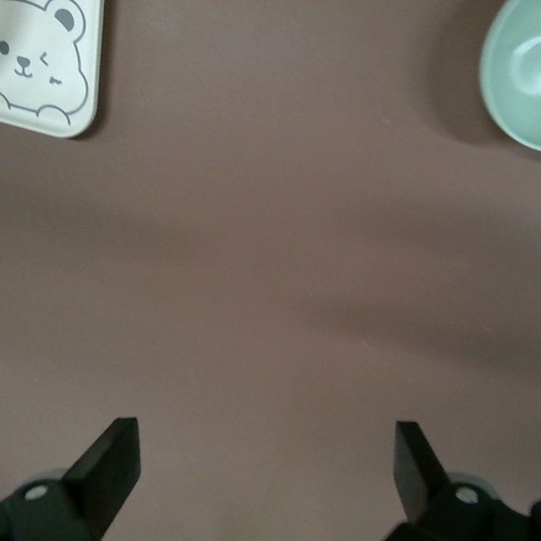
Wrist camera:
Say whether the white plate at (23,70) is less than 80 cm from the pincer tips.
Yes.
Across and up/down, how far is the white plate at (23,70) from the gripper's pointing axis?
Left: 22.7 cm / up: 20.9 cm.
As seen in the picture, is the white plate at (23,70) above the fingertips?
Yes.
